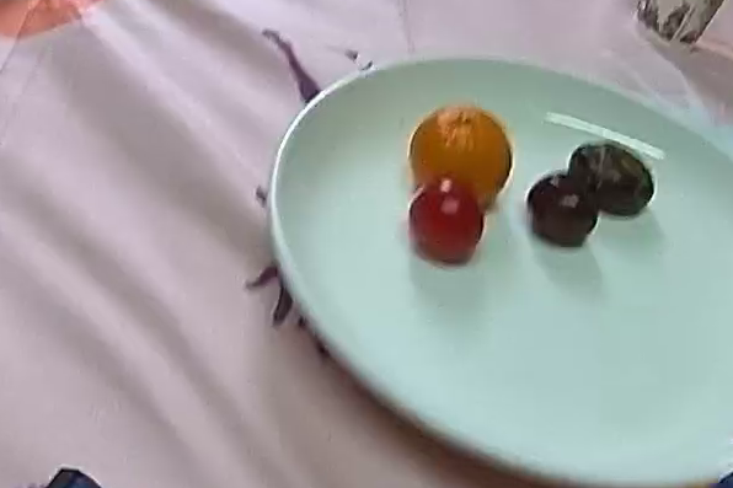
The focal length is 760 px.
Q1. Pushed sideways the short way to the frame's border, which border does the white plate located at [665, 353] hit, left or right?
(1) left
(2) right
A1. (2) right

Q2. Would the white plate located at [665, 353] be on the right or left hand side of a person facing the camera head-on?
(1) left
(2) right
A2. (1) left

